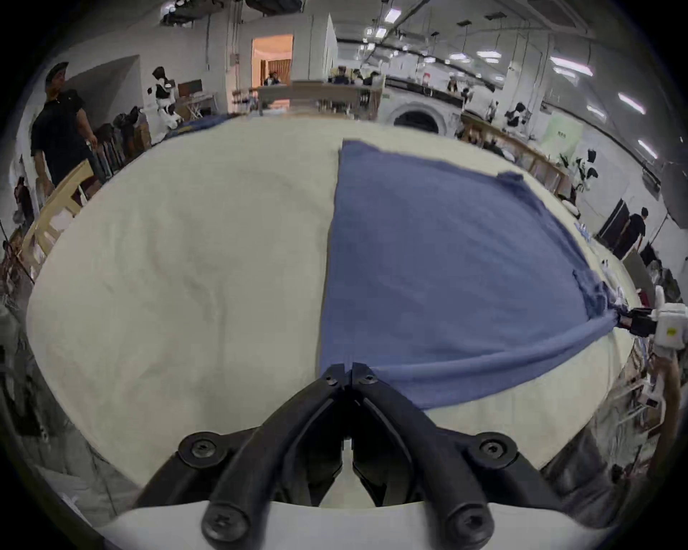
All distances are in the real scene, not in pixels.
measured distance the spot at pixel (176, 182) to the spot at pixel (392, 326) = 41.9 cm
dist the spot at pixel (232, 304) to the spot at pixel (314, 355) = 7.8 cm
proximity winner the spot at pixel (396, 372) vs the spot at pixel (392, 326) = the spot at pixel (396, 372)
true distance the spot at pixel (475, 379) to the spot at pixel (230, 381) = 18.4 cm
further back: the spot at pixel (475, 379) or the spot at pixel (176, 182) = the spot at pixel (176, 182)
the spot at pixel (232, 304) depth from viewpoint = 14.9 cm
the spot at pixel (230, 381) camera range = 11.4 cm
